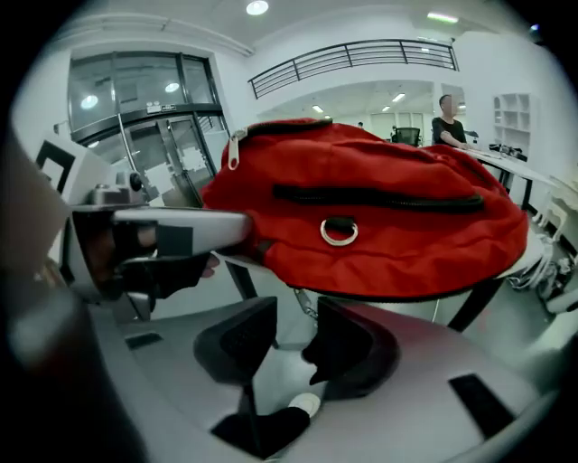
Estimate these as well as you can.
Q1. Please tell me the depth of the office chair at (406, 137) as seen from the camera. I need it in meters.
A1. approx. 1.783 metres

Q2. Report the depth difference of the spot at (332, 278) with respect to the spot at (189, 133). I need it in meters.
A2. approx. -2.133 metres

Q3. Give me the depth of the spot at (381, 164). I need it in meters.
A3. approx. 0.095 metres

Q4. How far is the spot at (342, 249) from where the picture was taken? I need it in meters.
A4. approx. 0.108 metres

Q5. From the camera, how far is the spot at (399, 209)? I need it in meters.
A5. approx. 0.099 metres

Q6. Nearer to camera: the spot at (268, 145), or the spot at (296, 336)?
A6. the spot at (268, 145)

